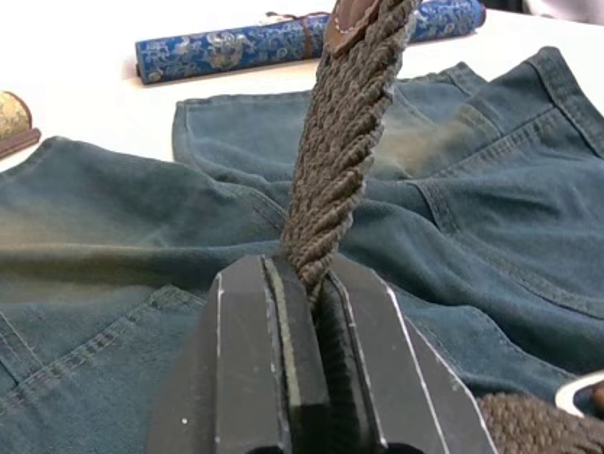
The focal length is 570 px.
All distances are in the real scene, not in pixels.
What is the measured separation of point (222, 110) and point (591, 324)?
0.341 m

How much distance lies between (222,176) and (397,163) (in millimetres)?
121

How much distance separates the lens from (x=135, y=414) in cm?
22.5

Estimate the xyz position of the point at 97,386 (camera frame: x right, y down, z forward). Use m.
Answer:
(-0.089, 0.069, 0.236)

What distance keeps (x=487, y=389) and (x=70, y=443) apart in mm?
166

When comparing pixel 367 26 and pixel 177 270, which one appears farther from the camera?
pixel 177 270

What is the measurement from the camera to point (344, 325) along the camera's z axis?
70 millimetres

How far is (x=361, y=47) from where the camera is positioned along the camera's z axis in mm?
91

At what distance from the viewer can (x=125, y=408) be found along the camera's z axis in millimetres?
227

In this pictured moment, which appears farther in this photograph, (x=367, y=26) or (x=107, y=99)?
(x=107, y=99)

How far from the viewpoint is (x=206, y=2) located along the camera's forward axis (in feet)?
2.146

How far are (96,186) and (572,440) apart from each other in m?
0.321

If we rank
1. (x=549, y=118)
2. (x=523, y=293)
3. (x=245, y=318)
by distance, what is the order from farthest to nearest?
(x=549, y=118) > (x=523, y=293) > (x=245, y=318)

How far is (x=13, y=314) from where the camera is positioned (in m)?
0.270

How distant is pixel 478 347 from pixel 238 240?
132 mm

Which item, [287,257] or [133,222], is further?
[133,222]

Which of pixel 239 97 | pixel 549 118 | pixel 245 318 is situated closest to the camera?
pixel 245 318

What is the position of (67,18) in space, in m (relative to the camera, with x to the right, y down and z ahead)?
(-0.230, -0.205, 0.550)

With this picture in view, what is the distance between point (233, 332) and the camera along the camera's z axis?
0.220ft

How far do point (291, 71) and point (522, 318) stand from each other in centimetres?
42.3

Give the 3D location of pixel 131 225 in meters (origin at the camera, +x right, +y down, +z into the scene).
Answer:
(-0.102, -0.001, 0.332)

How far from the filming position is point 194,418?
5.9cm

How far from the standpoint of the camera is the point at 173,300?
278mm
